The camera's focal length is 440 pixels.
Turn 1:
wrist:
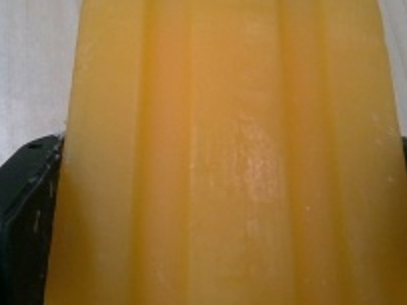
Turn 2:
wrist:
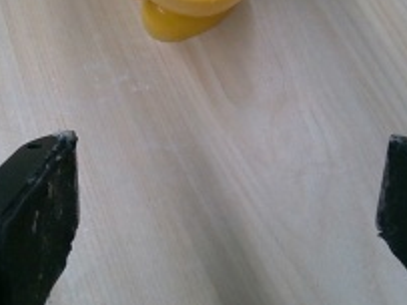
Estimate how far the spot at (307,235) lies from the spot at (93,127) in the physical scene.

The vector from the spot at (93,127) to the spot at (307,235) has a length of 10 cm.

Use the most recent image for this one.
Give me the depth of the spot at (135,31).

The spot at (135,31) sits 20 cm from the camera.

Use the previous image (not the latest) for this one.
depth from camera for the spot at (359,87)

The depth of the spot at (359,87) is 9 cm.

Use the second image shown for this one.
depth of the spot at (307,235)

The distance between the lens and the spot at (307,235) is 18 cm.

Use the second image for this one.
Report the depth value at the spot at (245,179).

The spot at (245,179) is at a depth of 19 cm.

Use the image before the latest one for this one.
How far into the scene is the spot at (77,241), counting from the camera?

The range from the camera to the spot at (77,241) is 8 cm.

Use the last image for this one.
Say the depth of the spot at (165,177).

The camera's distance to the spot at (165,177) comes out to 19 cm.

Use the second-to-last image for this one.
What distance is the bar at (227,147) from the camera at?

The z-distance from the camera to the bar at (227,147) is 8 cm.

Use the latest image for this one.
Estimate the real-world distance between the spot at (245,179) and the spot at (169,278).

Measured in 3D, the distance from the spot at (245,179) to the spot at (169,278) is 5 cm.

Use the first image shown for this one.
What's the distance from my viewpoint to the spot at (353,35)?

The camera's distance to the spot at (353,35) comes out to 9 cm.

